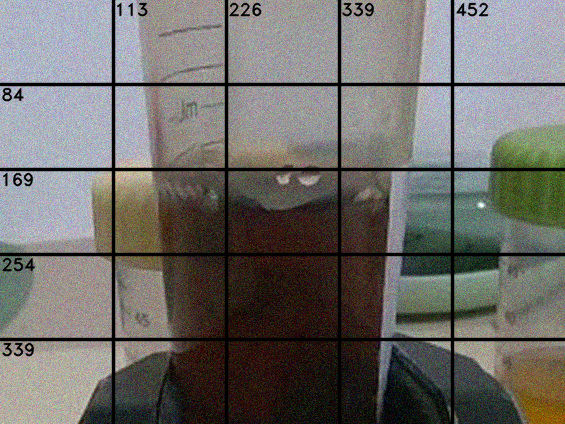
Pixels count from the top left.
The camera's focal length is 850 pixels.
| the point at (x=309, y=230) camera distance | 7.9 centimetres |
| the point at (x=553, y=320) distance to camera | 15.1 centimetres |
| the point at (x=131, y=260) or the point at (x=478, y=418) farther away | the point at (x=131, y=260) |
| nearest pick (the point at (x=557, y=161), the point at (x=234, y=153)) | the point at (x=234, y=153) |
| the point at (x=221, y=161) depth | 8.0 centimetres |
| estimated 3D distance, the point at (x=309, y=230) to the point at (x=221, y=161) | 1.0 centimetres |
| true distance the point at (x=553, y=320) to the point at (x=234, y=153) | 9.1 centimetres |
